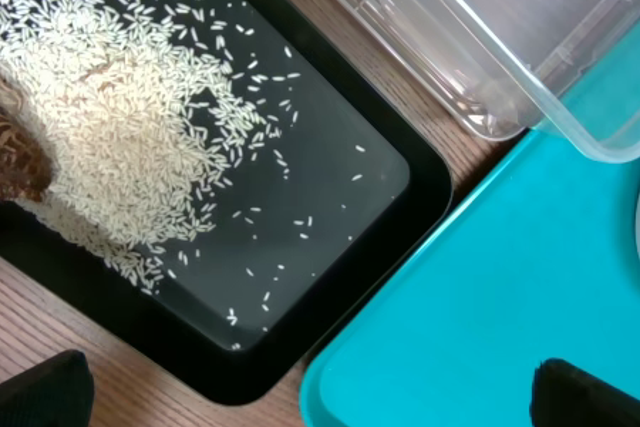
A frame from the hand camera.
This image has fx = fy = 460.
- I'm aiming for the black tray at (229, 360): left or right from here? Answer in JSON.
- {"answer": "left"}
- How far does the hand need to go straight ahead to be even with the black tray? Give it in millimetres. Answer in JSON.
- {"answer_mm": 152}
